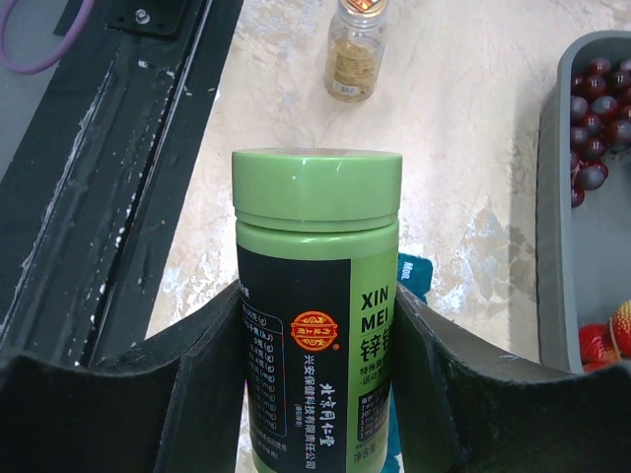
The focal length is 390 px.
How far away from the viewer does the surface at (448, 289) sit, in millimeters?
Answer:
It's 322 mm away.
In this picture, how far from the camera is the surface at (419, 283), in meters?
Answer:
It's about 0.299 m away.
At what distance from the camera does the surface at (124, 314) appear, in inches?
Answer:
About 12.1 in.
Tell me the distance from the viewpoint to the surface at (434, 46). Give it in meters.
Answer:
The camera is 0.405 m from the surface at (434, 46).
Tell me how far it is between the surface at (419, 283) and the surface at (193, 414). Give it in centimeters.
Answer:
Somewhere around 24.2 cm.
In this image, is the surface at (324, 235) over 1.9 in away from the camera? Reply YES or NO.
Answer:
YES
